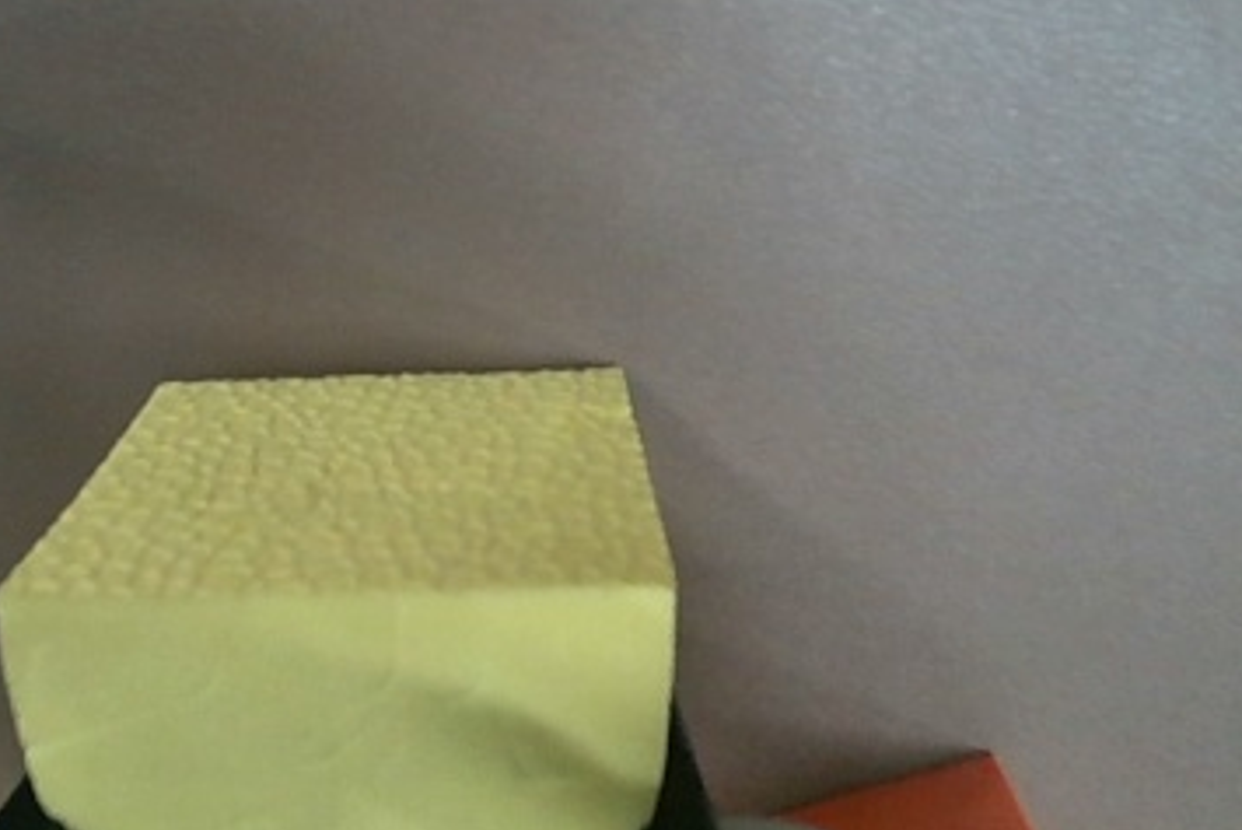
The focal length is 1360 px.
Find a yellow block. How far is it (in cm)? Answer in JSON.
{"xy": [337, 646], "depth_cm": 11.9}
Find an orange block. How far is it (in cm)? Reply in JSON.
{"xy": [935, 828], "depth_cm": 17.2}
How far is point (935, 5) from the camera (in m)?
0.162
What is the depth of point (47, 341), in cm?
17.8
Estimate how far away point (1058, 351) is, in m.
0.169
